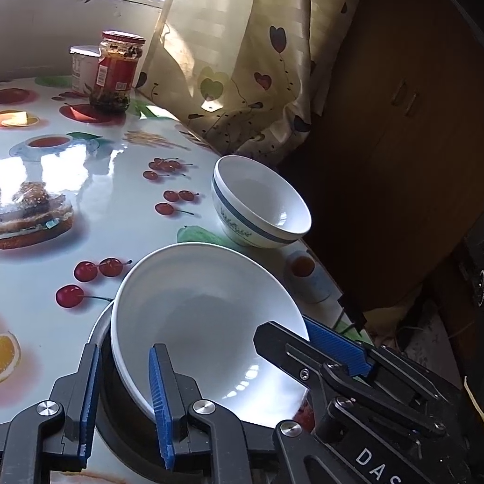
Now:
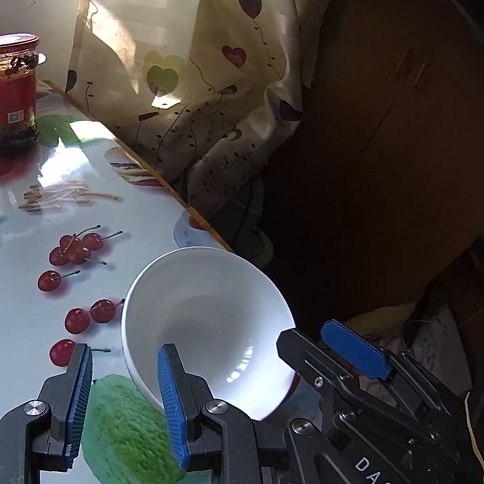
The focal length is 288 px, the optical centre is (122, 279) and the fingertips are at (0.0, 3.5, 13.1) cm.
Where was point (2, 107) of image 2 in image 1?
[114, 77]
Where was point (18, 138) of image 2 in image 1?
[118, 101]
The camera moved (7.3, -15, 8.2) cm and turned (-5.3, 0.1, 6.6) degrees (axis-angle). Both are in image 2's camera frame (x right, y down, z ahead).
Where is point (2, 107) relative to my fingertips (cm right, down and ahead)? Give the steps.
Same point in image 1: (114, 77)
Lens distortion: too large to triangulate
Depth by eye ≈ 23.2 cm
Right of the camera ≈ -12.0 cm
Down from the camera ≈ -17.3 cm
From the fingertips = (right, down, depth) − fingertips = (-12.0, -17.3, 23.2) − (0.0, 3.5, 13.1) = (-12.0, -20.8, 10.1) cm
If I closed now, would that point be between the fingertips? no
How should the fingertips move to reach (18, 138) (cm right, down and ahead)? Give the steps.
Same point in image 1: (118, 101)
Lens distortion: too large to triangulate
Depth by eye ≈ 27.2 cm
Right of the camera ≈ -11.3 cm
Down from the camera ≈ -15.5 cm
From the fingertips = (right, down, depth) − fingertips = (-11.3, -15.5, 27.2) − (0.0, 3.5, 13.1) = (-11.3, -19.0, 14.1) cm
If I closed now, would that point be between the fingertips? no
